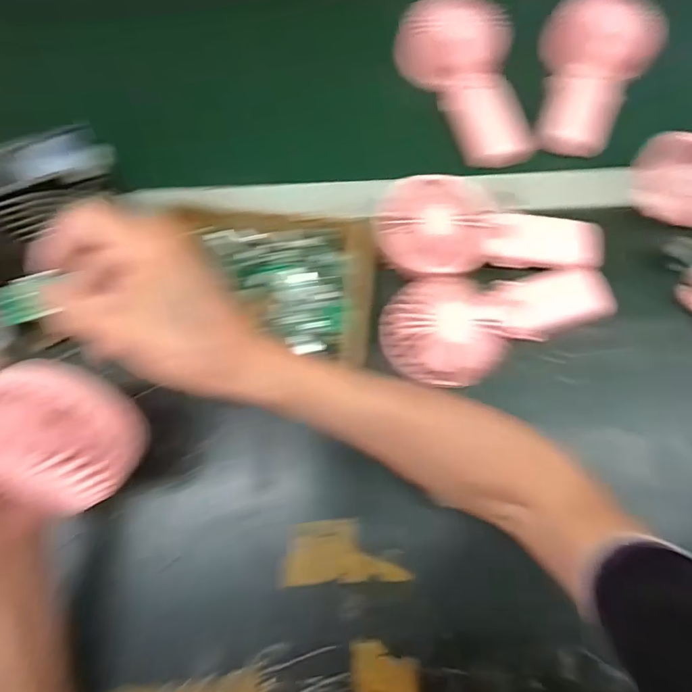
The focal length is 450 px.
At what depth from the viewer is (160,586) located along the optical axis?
0.339 meters

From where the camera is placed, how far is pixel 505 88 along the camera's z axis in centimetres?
44.1

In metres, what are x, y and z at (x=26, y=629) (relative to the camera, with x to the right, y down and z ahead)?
(-0.196, 0.174, 0.274)

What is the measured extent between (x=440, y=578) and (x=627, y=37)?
1.745ft

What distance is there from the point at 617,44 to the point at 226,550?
0.588 m

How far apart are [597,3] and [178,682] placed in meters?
0.708

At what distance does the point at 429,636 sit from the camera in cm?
33.8

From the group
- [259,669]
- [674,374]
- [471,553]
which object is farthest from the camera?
[674,374]

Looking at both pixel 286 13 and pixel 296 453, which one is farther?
pixel 286 13

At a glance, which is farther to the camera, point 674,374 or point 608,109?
point 608,109

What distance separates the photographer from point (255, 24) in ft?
2.072

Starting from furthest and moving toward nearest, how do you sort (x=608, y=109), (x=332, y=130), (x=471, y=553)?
(x=332, y=130) > (x=608, y=109) > (x=471, y=553)

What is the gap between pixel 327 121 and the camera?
0.730 m

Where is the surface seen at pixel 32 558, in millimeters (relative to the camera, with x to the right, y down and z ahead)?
(-194, 131, 276)

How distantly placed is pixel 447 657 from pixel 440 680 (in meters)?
0.015

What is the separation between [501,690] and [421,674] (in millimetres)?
57

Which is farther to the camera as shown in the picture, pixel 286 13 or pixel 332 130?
pixel 332 130

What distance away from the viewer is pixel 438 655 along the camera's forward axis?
0.332 metres

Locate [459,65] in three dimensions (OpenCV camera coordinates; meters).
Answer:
(0.111, -0.275, 0.438)

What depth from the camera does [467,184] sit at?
0.390 meters

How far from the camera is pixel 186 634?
328 millimetres

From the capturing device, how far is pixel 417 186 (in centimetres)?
38.9

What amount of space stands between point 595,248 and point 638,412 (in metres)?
0.158
